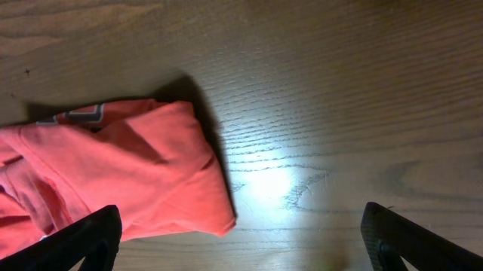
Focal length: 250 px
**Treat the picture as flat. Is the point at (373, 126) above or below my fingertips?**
In the picture, the point at (373, 126) is above the fingertips.

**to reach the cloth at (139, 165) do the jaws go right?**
no

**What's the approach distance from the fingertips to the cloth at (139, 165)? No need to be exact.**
I'd say 12 centimetres.

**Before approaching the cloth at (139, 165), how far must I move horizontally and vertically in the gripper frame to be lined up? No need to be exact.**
The gripper should go 9 centimetres left and 5 centimetres down.

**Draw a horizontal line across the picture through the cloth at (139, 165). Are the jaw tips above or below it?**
In the picture, the jaw tips are below the cloth at (139, 165).

